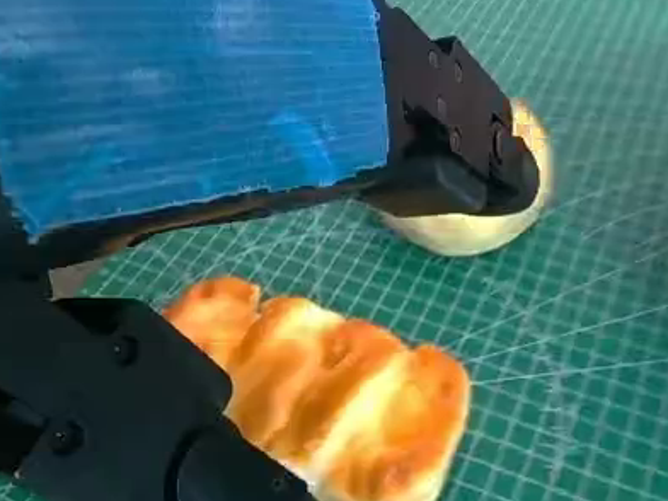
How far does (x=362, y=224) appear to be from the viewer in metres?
0.31

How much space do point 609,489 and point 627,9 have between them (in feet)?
1.06

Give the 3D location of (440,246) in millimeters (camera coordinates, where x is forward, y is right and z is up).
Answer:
(280, 45, 2)

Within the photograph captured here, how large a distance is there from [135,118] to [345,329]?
15.5cm

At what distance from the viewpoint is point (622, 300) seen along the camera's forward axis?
0.26m

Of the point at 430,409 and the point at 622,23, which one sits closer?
the point at 430,409

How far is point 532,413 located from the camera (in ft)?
0.77

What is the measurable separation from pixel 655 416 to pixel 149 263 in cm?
22.0

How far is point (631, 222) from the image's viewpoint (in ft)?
0.95

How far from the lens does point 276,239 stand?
309 mm

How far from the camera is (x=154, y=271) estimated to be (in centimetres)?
30.4

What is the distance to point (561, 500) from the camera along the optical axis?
0.21 meters

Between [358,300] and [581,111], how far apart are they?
0.17 m

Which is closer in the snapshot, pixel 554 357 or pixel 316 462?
pixel 316 462

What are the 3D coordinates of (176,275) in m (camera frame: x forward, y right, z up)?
(0.300, -0.069, -0.011)

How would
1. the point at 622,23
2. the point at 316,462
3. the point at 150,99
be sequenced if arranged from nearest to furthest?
the point at 150,99 < the point at 316,462 < the point at 622,23

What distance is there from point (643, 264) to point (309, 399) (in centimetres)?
16.4

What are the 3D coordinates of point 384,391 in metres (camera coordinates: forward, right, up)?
(0.196, 0.015, -0.042)

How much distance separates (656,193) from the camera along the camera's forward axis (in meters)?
0.30

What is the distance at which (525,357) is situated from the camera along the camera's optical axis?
0.25 m

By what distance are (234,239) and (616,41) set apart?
256 millimetres

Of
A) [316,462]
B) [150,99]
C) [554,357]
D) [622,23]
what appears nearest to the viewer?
[150,99]
